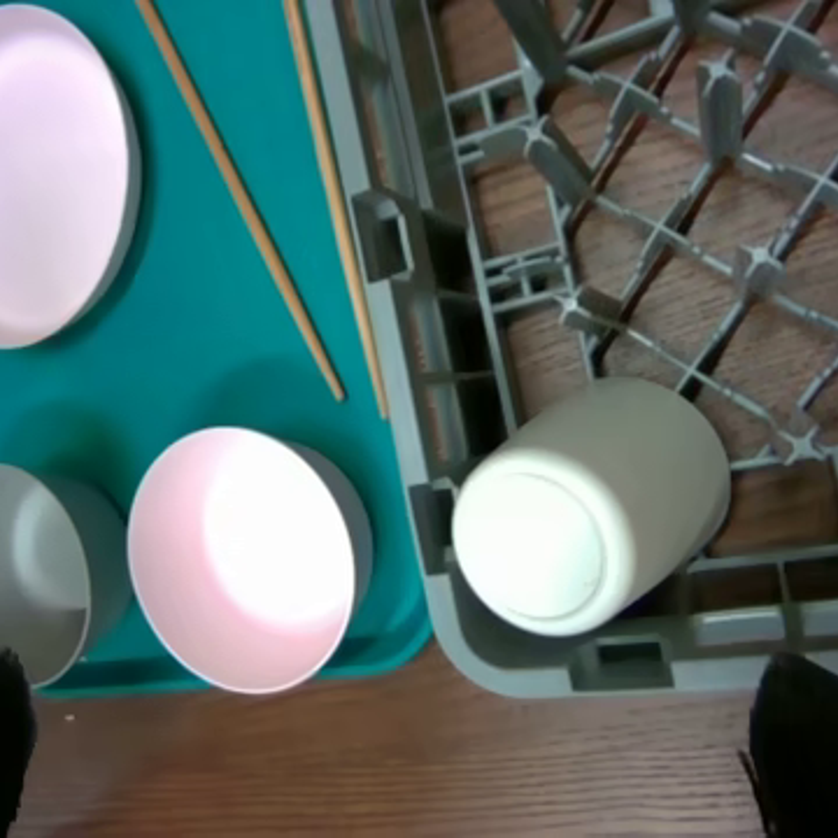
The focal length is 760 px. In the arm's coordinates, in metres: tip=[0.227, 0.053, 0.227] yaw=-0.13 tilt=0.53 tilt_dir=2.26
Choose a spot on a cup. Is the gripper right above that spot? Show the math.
Cup: at (597, 503)
Going straight down, the gripper lands at: (565, 513)
Gap right in the picture ≈ 0.009 m
Gap up in the picture ≈ 0.003 m
Picture right, in the arm's axes = (cos(yaw), sin(yaw)) = (cos(-0.13), sin(-0.13)) = (0.992, -0.130)
Picture up, in the arm's axes = (-sin(yaw), cos(yaw)) = (0.130, 0.992)
Move = gap right * picture right + gap up * picture up = 0.009 * (0.992, -0.130) + 0.003 * (0.130, 0.992) = (0.009, 0.002) m
Goal = tip + move = (0.227, 0.053) + (0.009, 0.002) = (0.236, 0.055) m
Distance to move = sqrt(0.009^2 + 0.002^2) = 0.009 m
Lined up (within 0.02 m)? 0.009 < 0.02, so yes
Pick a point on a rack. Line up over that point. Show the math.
Rack: at (815, 627)
Going straight down, the gripper lands at: (565, 513)
Gap right in the picture ≈ 0.066 m
Gap up in the picture ≈ -0.035 m
Picture right, in the arm's axes = (cos(yaw), sin(yaw)) = (cos(-0.13), sin(-0.13)) = (0.992, -0.130)
Picture up, in the arm's axes = (-sin(yaw), cos(yaw)) = (0.130, 0.992)
Move = gap right * picture right + gap up * picture up = 0.066 * (0.992, -0.130) + (-0.035) * (0.130, 0.992) = (0.061, -0.043) m
Goal = tip + move = (0.227, 0.053) + (0.061, -0.043) = (0.288, 0.010) m
Distance to move = sqrt(0.061^2 + (-0.043)^2) = 0.075 m
Already lined up (within 0.02 m)? 0.075 >= 0.02, so no
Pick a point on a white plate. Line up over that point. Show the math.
White plate: at (15, 173)
Going straight down, the gripper lands at: (565, 513)
Gap right in the picture ≈ -0.340 m
Gap up in the picture ≈ 0.145 m
Picture right, in the arm's axes = (cos(yaw), sin(yaw)) = (cos(-0.13), sin(-0.13)) = (0.992, -0.130)
Picture up, in the arm's axes = (-sin(yaw), cos(yaw)) = (0.130, 0.992)
Move = gap right * picture right + gap up * picture up = -0.340 * (0.992, -0.130) + 0.145 * (0.130, 0.992) = (-0.318, 0.188) m
Goal = tip + move = (0.227, 0.053) + (-0.318, 0.188) = (-0.091, 0.241) m
Distance to move = sqrt((-0.318)^2 + 0.188^2) = 0.369 m
Already lined up (within 0.02 m)? 0.369 >= 0.02, so no
